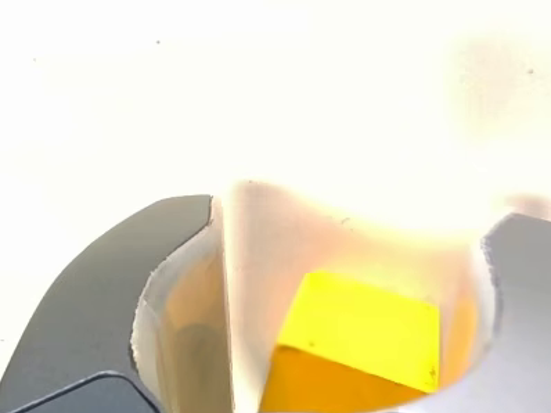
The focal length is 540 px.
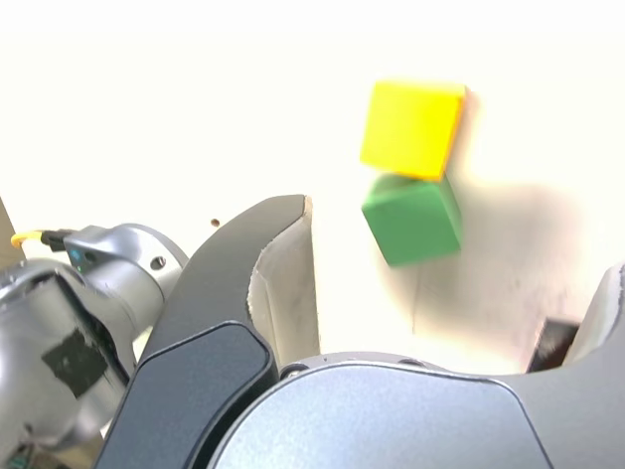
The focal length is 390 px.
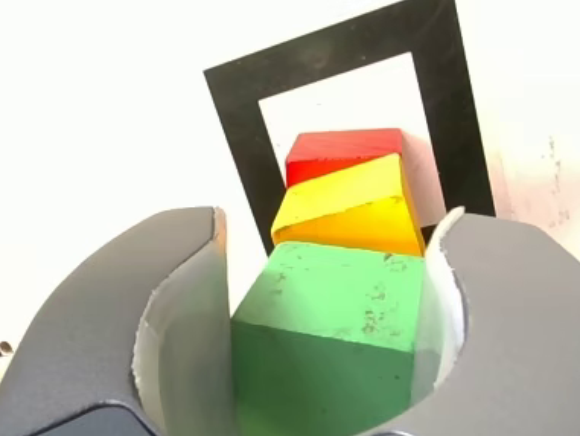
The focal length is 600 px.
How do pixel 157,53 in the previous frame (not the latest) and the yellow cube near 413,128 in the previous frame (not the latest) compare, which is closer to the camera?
The yellow cube near 413,128 in the previous frame (not the latest)
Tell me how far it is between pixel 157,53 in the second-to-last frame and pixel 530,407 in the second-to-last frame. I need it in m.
0.268 metres
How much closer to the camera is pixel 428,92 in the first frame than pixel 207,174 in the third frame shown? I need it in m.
0.122 metres
